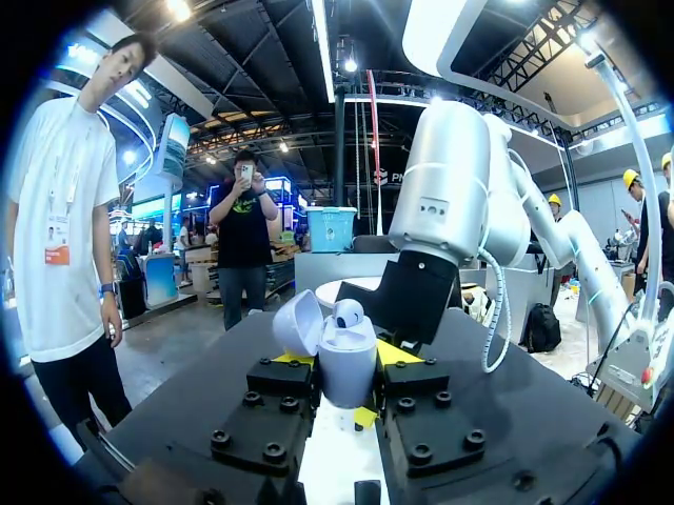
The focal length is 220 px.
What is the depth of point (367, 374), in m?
0.088
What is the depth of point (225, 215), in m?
1.313
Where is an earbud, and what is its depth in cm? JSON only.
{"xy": [348, 310], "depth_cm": 9.9}
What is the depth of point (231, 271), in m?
1.351
